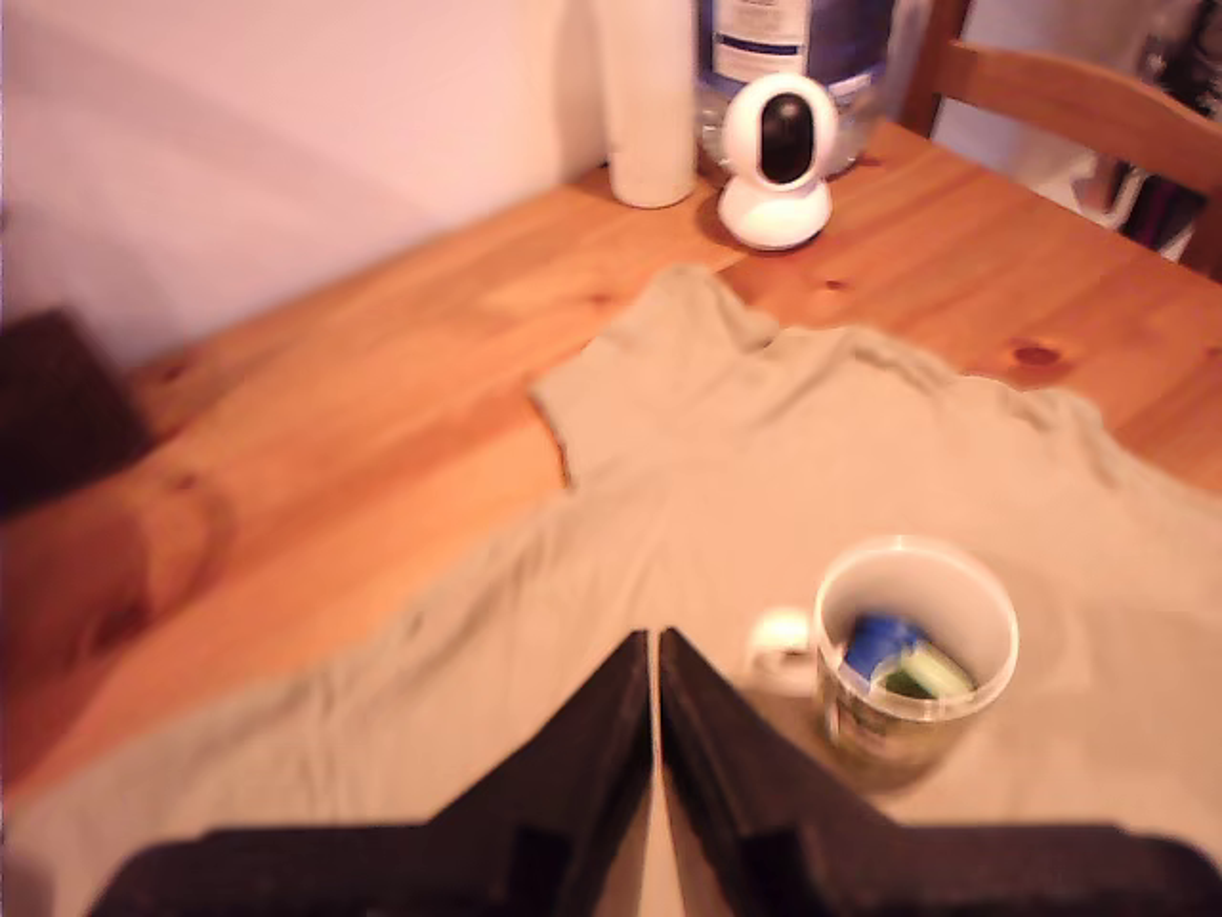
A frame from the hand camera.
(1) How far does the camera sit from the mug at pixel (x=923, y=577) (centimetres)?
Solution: About 39.0 centimetres.
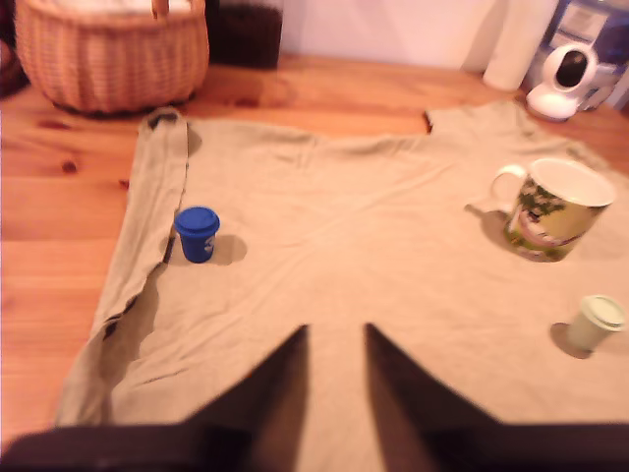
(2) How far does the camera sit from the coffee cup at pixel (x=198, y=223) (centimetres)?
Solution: About 36.0 centimetres.
